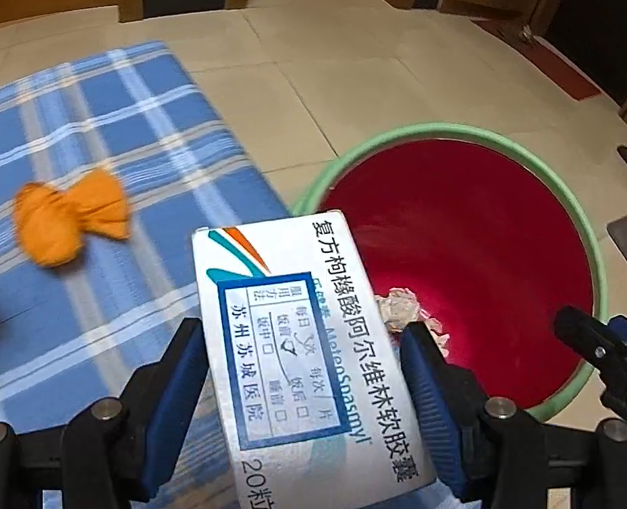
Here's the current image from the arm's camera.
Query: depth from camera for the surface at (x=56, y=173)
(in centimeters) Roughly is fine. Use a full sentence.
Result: Seen from the camera, the surface at (x=56, y=173) lies at a depth of 22 centimeters.
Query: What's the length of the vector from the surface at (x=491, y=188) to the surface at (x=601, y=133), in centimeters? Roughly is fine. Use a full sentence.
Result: A string stretched from the surface at (x=491, y=188) to the surface at (x=601, y=133) would measure 176 centimeters.
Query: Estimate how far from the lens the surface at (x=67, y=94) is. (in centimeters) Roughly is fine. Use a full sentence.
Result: The distance from the camera to the surface at (x=67, y=94) is 26 centimeters.
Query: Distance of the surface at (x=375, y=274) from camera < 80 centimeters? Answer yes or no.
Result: Yes.
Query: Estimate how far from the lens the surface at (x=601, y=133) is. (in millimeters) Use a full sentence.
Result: The surface at (x=601, y=133) lies at roughly 1545 millimeters from the camera.
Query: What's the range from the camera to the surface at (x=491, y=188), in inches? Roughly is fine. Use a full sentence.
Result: The distance between the lens and the surface at (x=491, y=188) is 14 inches.
